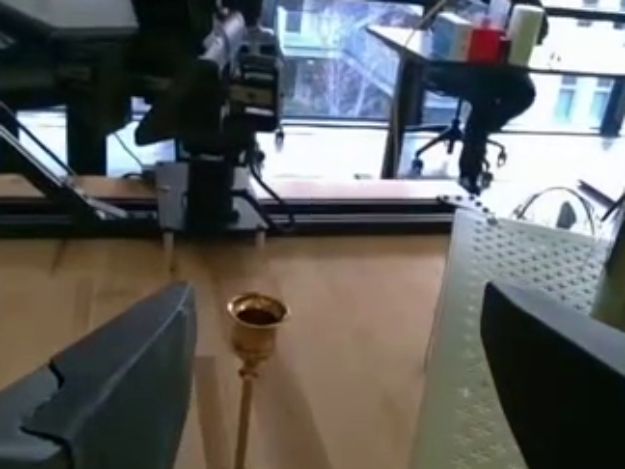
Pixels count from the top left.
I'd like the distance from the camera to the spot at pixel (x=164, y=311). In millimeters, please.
90 millimeters
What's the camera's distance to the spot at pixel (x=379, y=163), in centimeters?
342.8 centimeters
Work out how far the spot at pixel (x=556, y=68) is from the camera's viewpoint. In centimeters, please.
248.6 centimeters
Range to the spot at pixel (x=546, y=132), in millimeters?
4147 millimeters
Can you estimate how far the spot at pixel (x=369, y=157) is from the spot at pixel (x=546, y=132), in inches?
55.6 inches
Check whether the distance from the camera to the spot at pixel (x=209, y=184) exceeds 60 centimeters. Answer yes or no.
yes
